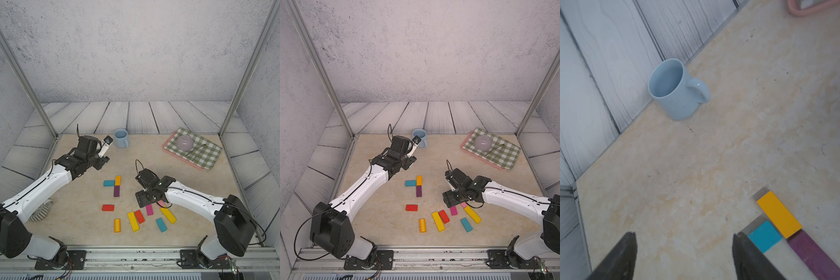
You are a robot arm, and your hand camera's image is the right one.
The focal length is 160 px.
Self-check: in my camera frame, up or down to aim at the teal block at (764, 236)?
down

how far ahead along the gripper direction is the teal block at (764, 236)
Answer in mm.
91

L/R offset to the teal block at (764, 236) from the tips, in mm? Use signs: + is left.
-129

